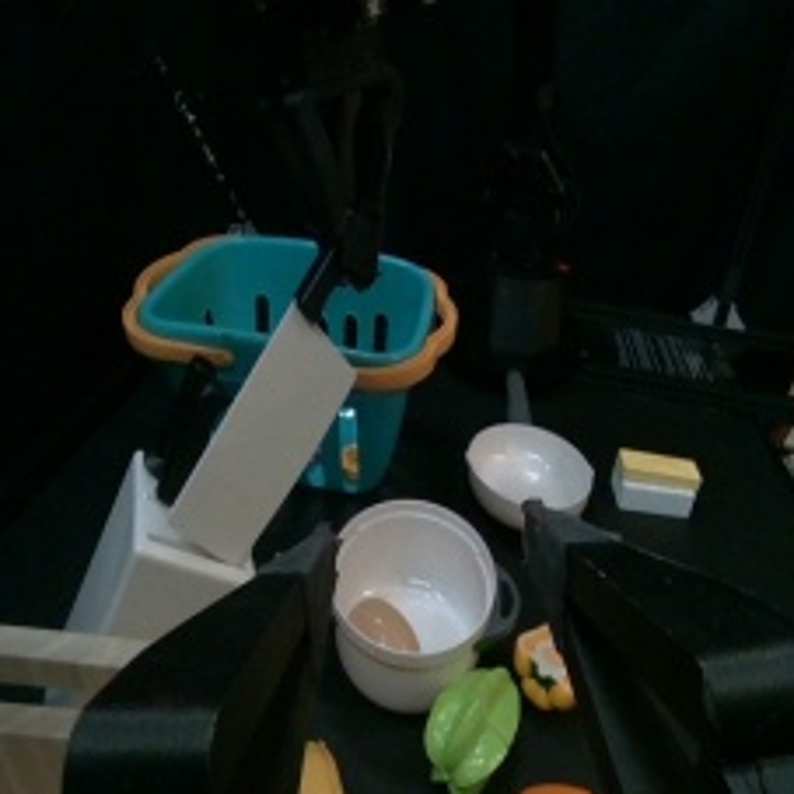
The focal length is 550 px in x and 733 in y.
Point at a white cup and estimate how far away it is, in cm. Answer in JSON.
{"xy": [410, 596], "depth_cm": 44.9}
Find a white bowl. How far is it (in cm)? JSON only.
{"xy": [522, 466], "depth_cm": 57.9}
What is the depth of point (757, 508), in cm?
58.1
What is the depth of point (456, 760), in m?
0.323
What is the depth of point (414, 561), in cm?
45.2
